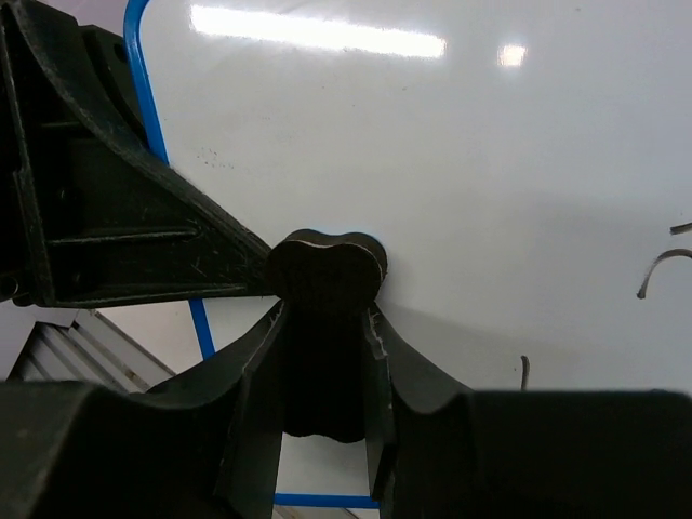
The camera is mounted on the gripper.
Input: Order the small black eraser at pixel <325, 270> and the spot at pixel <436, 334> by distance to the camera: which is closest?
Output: small black eraser at pixel <325, 270>
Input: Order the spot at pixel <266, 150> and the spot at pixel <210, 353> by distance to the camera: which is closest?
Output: spot at pixel <266, 150>
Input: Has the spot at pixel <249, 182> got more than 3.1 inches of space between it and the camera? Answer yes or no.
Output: Yes
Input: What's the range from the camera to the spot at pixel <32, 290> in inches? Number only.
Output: 5.6
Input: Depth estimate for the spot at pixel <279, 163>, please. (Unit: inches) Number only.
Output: 5.6
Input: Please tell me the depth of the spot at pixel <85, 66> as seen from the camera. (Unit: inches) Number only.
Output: 5.9
